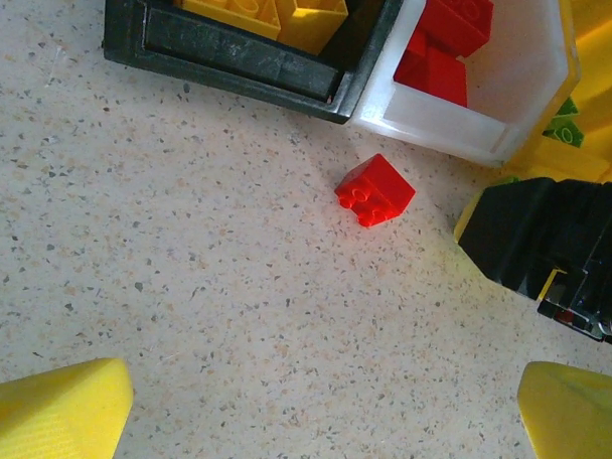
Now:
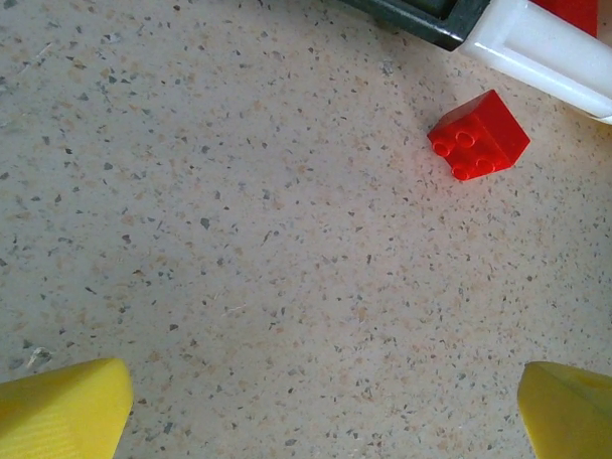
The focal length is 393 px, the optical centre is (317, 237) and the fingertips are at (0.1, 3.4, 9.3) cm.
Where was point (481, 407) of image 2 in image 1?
[401, 422]
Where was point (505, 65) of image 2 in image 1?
[388, 131]
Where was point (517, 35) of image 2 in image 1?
[393, 110]
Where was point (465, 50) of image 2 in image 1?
[353, 123]
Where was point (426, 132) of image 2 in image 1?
[333, 188]
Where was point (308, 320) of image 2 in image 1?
[235, 361]
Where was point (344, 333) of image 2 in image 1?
[269, 369]
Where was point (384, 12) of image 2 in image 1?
[280, 101]
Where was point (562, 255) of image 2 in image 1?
[466, 280]
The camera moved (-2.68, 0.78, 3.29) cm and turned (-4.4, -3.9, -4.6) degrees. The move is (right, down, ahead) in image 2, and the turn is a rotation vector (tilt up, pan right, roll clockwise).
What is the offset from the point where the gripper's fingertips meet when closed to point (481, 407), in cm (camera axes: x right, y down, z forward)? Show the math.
Match in image 1: (401, 422)
Lens distortion: small
Corrected for the turn = (401, 422) rotated by (4.4, 3.9, 4.6) degrees = (412, 396)
Parallax in x = 412 − 481 = -69 px
Pixels from centre = 412 − 317 = 95 px
Depth = (focal length × move right − pixels from centre × move ahead) ÷ parallax = (393 × (-2.68) − 95 × 3.29) ÷ (-69) = (-1053.24 − 312.55) ÷ (-69) = -1365.79 ÷ (-69) = 19.8 cm
Right of the camera = (x − centre x) × depth ÷ focal length = (481 − 317) × 19.8 ÷ 393 = 8.3 cm
Down from the camera = (y − centre y) × depth ÷ focal length = (407 − 237) × 19.8 ÷ 393 = 8.6 cm
From the fingertips = (right, down, depth) − fingertips = (8.3, 8.6, 19.8) − (0.1, 3.4, 9.3) = (8.2, 5.2, 10.5) cm
Is that point where the fingertips would close? no
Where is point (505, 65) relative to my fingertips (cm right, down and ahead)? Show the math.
Match in image 1: (388, 131)
Lens distortion: small
Corrected for the turn = (388, 131) rotated by (4.4, 3.9, 4.6) degrees = (428, 103)
Parallax in x = 428 − 505 = -77 px
Pixels from centre = 428 − 317 = 111 px
Depth = (focal length × move right − pixels from centre × move ahead) ÷ parallax = (393 × (-2.68) − 111 × 3.29) ÷ (-77) = (-1053.24 − 365.19) ÷ (-77) = -1418.43 ÷ (-77) = 18.4 cm
Right of the camera = (x − centre x) × depth ÷ focal length = (505 − 317) × 18.4 ÷ 393 = 8.8 cm
Down from the camera = (y − centre y) × depth ÷ focal length = (65 − 237) × 18.4 ÷ 393 = -8.1 cm
From the fingertips = (right, down, depth) − fingertips = (8.8, -8.1, 18.4) − (0.1, 3.4, 9.3) = (8.7, -11.5, 9.1) cm
Is that point where the fingertips would close? no
